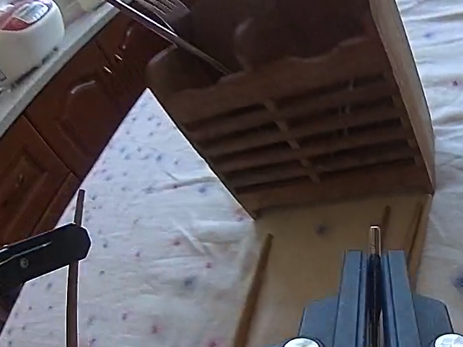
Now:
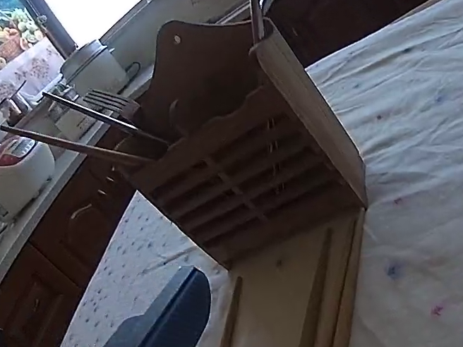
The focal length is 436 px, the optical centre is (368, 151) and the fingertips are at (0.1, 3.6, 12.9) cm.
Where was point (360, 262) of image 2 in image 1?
[422, 260]
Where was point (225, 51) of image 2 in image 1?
out of view
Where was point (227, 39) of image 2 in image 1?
out of view
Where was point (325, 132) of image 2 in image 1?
[413, 100]
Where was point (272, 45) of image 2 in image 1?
out of view
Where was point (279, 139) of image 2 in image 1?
[361, 101]
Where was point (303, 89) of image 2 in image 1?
[401, 46]
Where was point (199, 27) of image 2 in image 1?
out of view
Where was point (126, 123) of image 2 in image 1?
[173, 33]
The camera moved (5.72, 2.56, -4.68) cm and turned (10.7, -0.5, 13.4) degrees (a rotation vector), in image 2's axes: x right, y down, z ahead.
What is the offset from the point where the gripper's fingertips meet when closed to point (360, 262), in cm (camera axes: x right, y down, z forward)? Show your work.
In image 1: (422, 260)
Lens distortion: small
With the camera's turn undone = (422, 260) rotated by (-10.7, 0.5, -13.4) degrees = (465, 334)
Shift in x = 465 - 360 = 105 px
Pixels from centre = 465 - 368 = 97 px
Depth = (focal length * move right - pixels from centre * move ahead) / shift = (436 * 5.72 - 97 * (-4.68)) / 105 = (2493.92 - (-453.96)) / 105 = 2947.88 / 105 = 28.1 cm
Right of the camera: about -0.5 cm
Down from the camera: about 7.3 cm
Offset = (right, down, depth) - fingertips = (-0.5, 7.3, 28.1) - (0.1, 3.6, 12.9) = (-0.6, 3.7, 15.2) cm
Would closing now pinch that exact spot? no
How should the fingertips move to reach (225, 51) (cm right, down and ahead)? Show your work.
In image 1: out of view, so can't triangulate
Depth: about 30.5 cm
Right of the camera: about -10.6 cm
Down from the camera: about -7.4 cm
Offset = (right, down, depth) - fingertips = (-10.6, -7.4, 30.5) - (0.1, 3.6, 12.9) = (-10.7, -11.0, 17.6) cm
Would closing now pinch that exact spot? no
